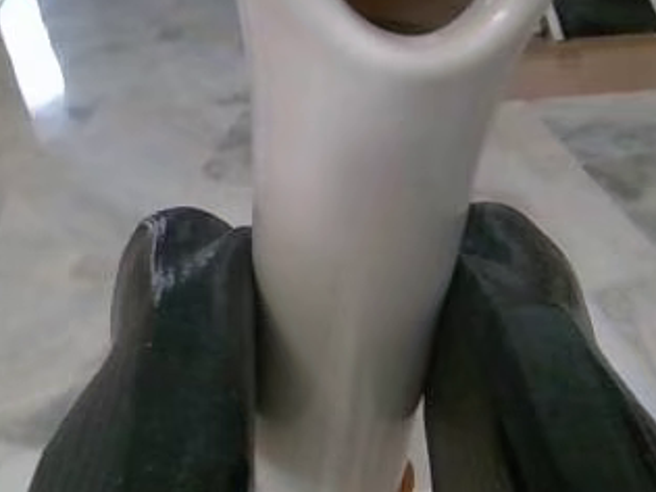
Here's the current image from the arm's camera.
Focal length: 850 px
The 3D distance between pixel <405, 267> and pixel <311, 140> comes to 1.7 cm.
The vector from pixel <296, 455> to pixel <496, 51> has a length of 5.2 cm.
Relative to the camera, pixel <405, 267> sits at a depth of 8.0 cm.
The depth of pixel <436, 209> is 7.6 cm.
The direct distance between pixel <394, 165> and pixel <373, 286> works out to 1.4 cm.
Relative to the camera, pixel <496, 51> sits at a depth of 6.8 cm.
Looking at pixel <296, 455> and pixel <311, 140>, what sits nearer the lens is pixel <311, 140>.
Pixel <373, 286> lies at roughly 8.0 cm from the camera.
